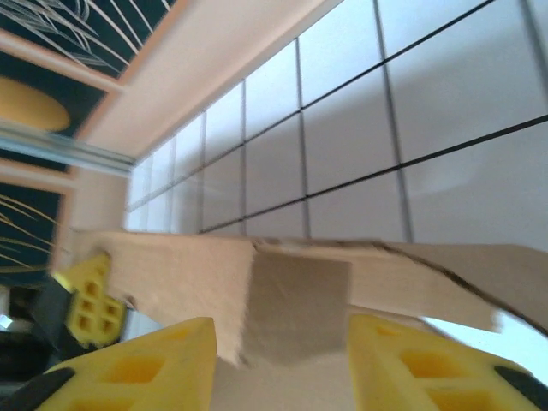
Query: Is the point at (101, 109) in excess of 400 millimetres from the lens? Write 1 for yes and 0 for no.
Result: 1
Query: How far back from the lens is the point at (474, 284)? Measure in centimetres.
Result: 21.1 centimetres
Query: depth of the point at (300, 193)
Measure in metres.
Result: 0.342 metres
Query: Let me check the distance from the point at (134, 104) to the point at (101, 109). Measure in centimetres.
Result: 6.8 centimetres
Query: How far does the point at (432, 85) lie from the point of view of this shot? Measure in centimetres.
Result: 25.7 centimetres
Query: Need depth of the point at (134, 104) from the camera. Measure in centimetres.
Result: 58.6 centimetres
